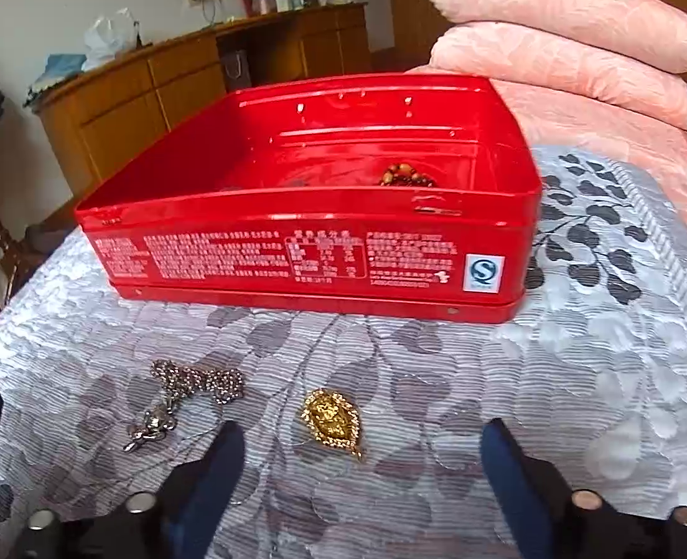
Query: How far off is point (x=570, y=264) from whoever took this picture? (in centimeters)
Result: 19.0cm
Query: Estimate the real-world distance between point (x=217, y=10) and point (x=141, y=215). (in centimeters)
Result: 241.1cm
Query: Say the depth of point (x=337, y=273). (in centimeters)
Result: 16.7cm
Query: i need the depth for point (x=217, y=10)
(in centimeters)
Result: 181.6cm
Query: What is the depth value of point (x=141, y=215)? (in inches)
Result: 6.6in
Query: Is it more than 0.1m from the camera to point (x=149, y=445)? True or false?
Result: true
